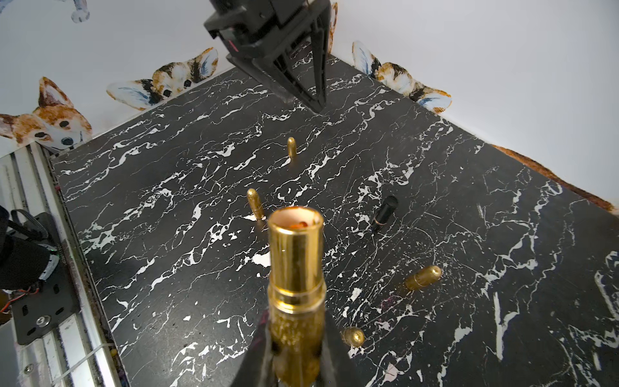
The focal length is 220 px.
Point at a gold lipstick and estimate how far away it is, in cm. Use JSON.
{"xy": [287, 312], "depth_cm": 6.8}
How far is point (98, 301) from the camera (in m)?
0.32
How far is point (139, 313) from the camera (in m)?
0.31
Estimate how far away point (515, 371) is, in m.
0.27
